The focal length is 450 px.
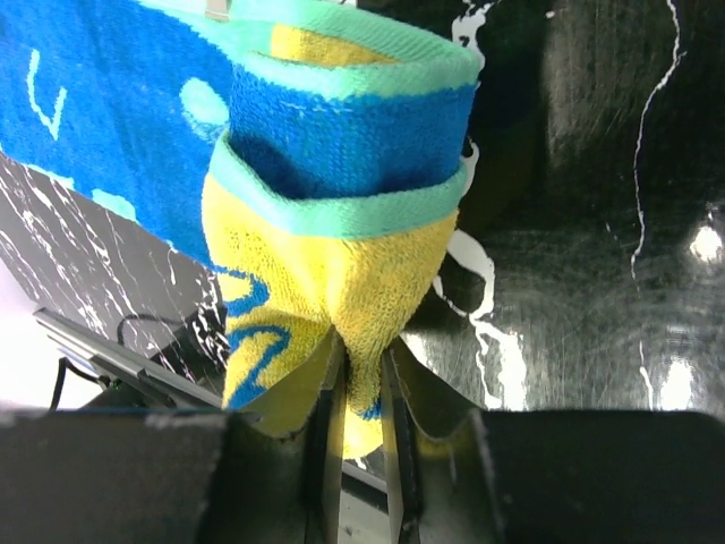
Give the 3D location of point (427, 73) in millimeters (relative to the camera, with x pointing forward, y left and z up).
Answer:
(98, -13, 45)

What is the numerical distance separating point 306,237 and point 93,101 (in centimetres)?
19.1

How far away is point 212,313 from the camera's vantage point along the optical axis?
29.7cm

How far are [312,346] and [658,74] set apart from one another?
0.341 feet

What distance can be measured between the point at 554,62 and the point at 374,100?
0.047 meters

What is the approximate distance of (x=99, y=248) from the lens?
0.363 meters

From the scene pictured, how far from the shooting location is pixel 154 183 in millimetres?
228

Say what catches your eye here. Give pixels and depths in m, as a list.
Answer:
- cloth (329,272): 0.109 m

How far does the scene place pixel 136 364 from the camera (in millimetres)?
492

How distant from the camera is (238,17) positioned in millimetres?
145

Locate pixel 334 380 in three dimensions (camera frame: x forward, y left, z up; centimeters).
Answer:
(10.3, 0.8, -2.4)

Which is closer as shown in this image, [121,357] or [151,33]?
[151,33]

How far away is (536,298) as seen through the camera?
0.473ft

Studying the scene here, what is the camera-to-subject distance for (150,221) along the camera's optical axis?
0.257 meters

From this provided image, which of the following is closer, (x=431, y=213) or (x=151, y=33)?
(x=431, y=213)

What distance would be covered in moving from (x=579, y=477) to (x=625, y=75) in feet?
0.331

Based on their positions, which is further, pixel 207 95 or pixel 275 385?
pixel 207 95

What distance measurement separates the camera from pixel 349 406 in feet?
0.433
